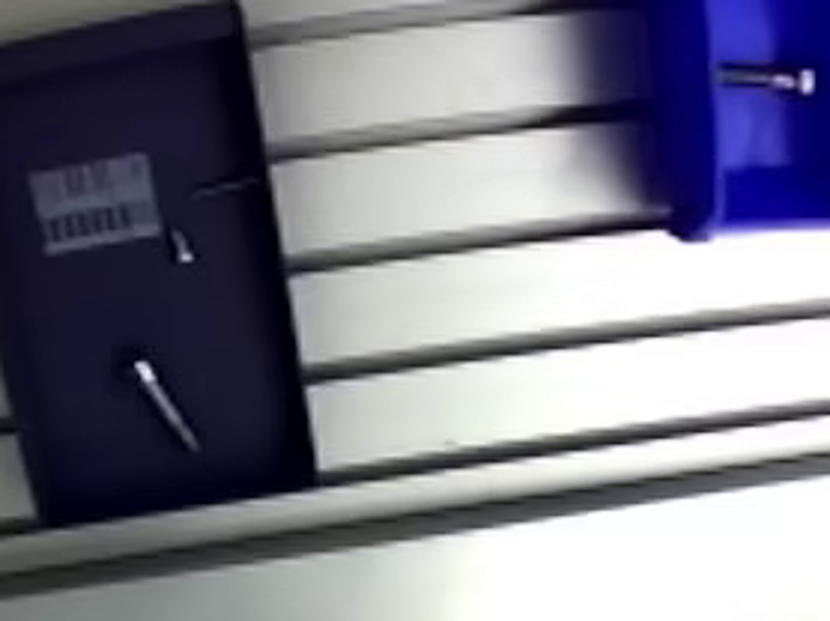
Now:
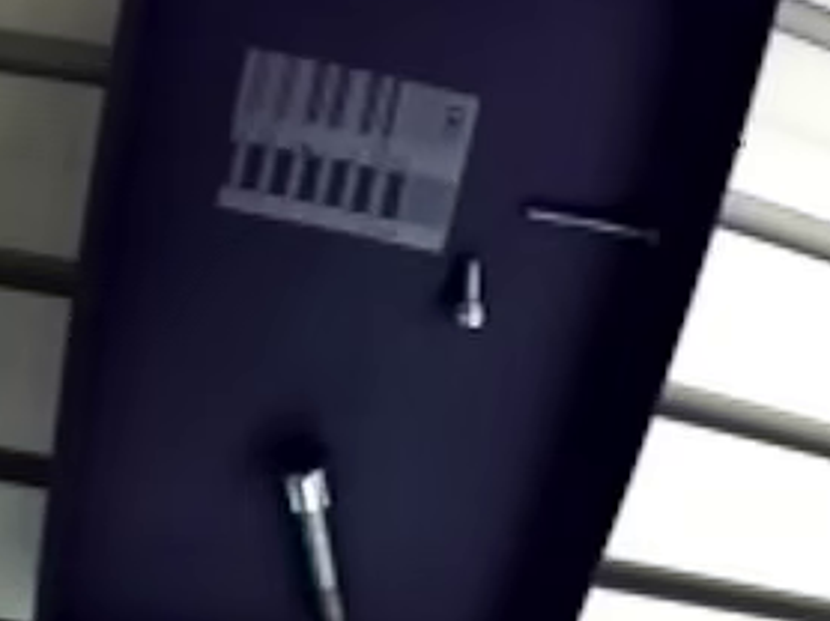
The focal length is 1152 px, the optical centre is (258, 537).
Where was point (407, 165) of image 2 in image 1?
[125, 198]
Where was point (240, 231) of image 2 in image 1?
[62, 262]
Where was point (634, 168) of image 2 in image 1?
[231, 151]
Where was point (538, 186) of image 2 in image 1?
[192, 180]
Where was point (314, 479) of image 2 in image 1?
[142, 365]
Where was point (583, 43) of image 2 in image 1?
[181, 102]
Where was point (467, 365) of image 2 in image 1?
[197, 282]
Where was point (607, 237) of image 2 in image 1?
[234, 191]
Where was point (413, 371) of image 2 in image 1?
[173, 297]
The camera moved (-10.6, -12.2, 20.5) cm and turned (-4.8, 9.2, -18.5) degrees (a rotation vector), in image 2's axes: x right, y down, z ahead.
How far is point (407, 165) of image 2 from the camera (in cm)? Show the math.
Same point in image 1: (125, 198)
Lens distortion: too large to triangulate
Depth ~ 23.6 cm
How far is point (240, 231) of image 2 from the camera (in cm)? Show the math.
Same point in image 1: (62, 262)
Lens distortion: too large to triangulate
Depth ~ 24.3 cm
